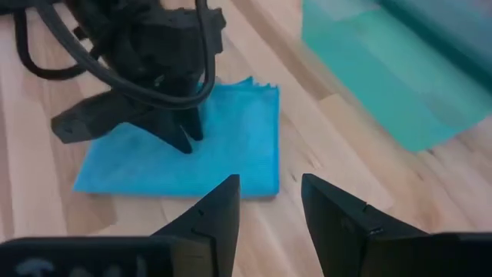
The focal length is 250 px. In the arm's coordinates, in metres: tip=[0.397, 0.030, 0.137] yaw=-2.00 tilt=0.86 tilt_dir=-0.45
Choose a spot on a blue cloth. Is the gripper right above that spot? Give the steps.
Blue cloth: at (134, 165)
Spot straight below the gripper: (252, 234)
Error right in the picture ≈ -0.130 m
Error up in the picture ≈ 0.069 m
Picture right, in the arm's axes = (cos(yaw), sin(yaw)) = (cos(-2.00), sin(-2.00)) = (-0.416, -0.909)
Picture up, in the arm's axes = (-sin(yaw), cos(yaw)) = (0.909, -0.416)
Move = error right × picture right + error up × picture up = -0.130 × (-0.416, -0.909) + 0.069 × (0.909, -0.416) = (0.117, 0.089) m
New position = tip + move = (0.397, 0.030) + (0.117, 0.089) = (0.514, 0.119) m
Length of the move = √(0.117² + 0.089²) = 0.147 m
Lined up (within 0.02 m)? 0.147 ≥ 0.02, so no
